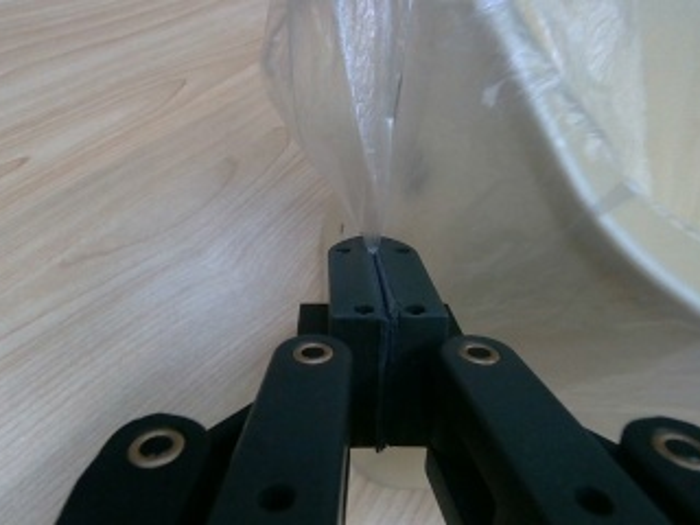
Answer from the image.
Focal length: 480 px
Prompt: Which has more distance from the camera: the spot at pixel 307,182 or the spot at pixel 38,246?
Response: The spot at pixel 307,182

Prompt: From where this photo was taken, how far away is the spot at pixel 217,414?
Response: 17.4 cm

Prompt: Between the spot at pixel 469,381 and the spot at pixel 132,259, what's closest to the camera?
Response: The spot at pixel 469,381

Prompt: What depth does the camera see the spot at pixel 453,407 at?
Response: 7.1 cm

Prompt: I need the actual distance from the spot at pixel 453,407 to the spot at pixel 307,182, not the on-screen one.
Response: 19.7 cm

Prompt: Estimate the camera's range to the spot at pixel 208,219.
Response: 22.1 cm

